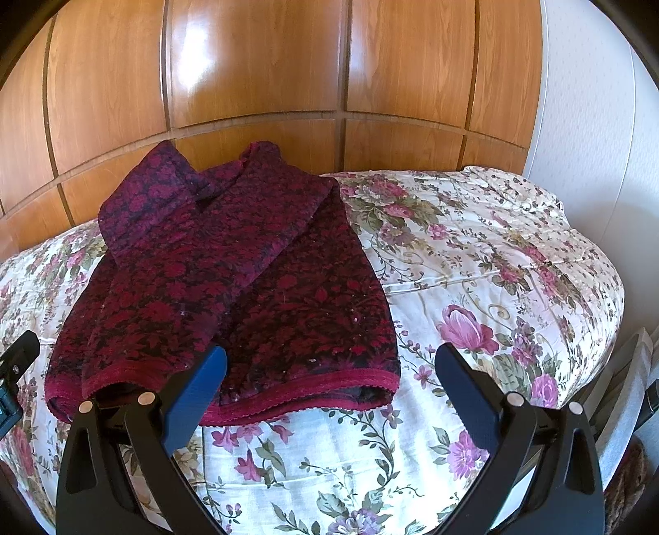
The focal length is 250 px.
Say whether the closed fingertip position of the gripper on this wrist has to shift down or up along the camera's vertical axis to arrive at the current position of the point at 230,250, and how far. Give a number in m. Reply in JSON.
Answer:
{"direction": "up", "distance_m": 0.061}

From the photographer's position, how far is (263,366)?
6.08 inches

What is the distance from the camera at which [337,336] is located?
0.162 m

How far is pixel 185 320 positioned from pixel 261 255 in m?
0.113

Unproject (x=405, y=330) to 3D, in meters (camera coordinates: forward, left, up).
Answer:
(0.217, -0.069, -0.049)

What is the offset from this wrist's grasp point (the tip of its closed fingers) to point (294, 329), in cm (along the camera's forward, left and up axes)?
(4.6, 2.5, -0.1)

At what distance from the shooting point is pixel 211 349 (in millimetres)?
96

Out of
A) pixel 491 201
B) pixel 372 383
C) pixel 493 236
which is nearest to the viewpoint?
pixel 372 383

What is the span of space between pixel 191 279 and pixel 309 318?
0.093m

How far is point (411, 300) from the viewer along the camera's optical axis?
0.812 feet

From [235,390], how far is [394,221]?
32.4 cm

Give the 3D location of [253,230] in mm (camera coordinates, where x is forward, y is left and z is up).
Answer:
(279, 87, 52)

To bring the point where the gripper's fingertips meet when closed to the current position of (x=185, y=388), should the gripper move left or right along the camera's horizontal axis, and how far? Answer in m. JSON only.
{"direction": "left", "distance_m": 0.050}

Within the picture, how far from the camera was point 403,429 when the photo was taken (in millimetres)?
151

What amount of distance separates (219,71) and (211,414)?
1.876 feet

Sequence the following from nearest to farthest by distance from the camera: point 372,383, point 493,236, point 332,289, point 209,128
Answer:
point 372,383
point 332,289
point 493,236
point 209,128

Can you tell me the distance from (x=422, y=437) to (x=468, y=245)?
29.5 cm

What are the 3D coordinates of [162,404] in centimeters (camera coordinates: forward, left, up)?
(6.1, 5.4, -4.2)

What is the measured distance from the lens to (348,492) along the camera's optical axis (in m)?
0.120

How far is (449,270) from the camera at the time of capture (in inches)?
11.34

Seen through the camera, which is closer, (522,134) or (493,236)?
(493,236)

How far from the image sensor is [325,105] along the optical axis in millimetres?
467

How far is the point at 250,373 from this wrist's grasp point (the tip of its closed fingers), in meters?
0.066

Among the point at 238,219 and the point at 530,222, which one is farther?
the point at 530,222

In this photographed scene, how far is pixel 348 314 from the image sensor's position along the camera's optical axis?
0.183 metres

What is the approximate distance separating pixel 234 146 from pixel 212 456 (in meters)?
0.553
